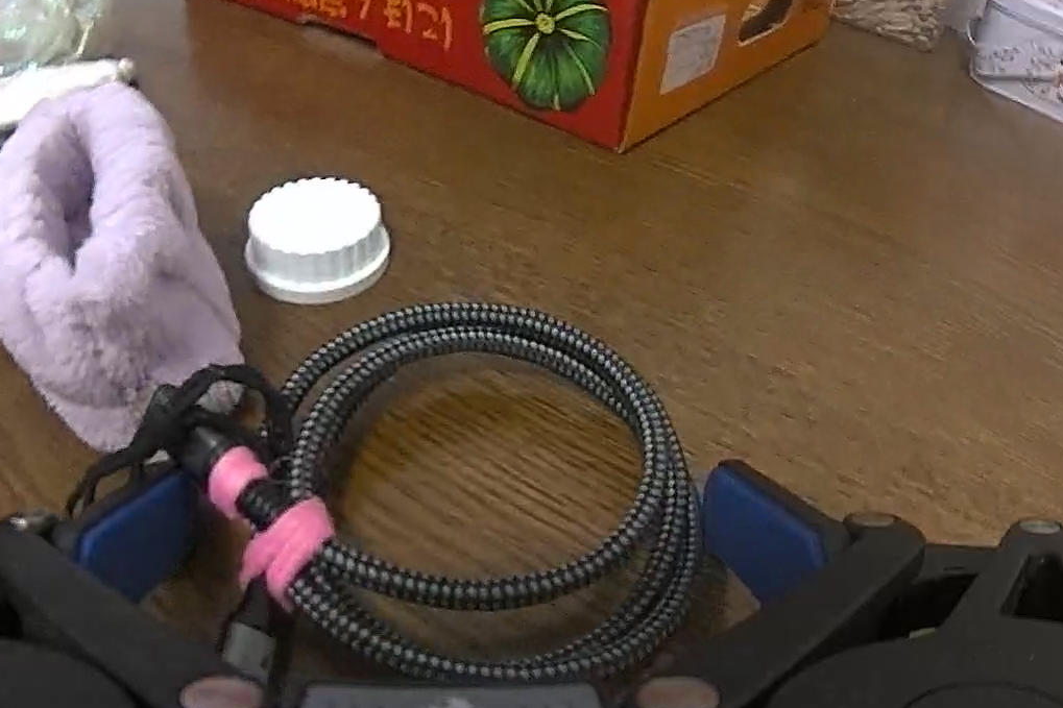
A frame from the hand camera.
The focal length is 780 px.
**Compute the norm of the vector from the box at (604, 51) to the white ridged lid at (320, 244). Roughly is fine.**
122 mm

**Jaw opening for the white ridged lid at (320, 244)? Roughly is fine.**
39 mm

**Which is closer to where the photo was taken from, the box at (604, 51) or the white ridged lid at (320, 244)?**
the white ridged lid

